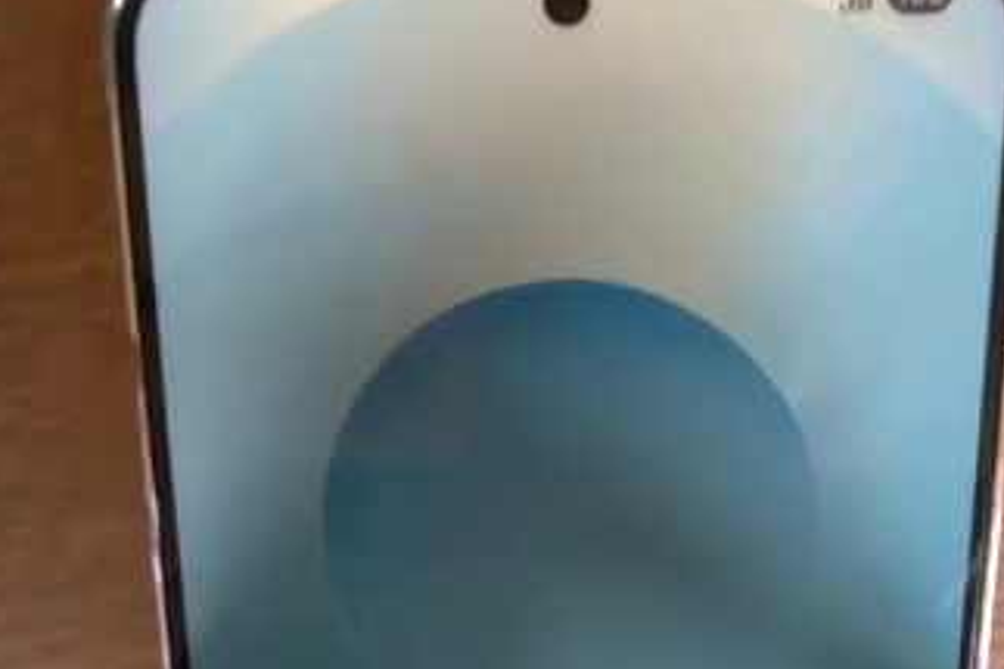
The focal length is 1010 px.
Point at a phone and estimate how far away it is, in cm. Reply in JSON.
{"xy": [573, 169], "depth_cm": 7.5}
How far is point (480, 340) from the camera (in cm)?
7.8
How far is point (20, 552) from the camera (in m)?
0.09
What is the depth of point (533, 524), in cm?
8.2
